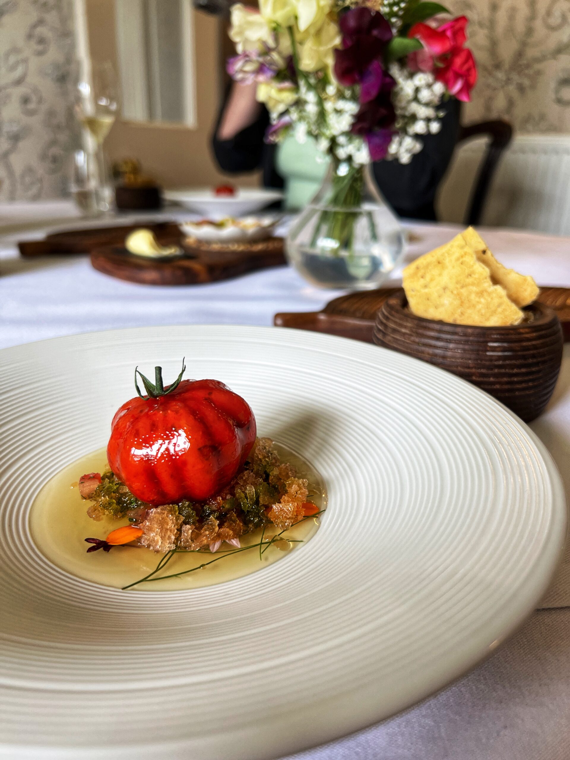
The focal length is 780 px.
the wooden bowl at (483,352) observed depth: 41.9 centimetres
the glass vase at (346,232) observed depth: 63.0 centimetres
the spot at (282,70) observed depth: 61.1 centimetres
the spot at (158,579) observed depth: 35.3 centimetres
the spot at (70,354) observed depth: 46.0 centimetres
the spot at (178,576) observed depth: 35.4 centimetres
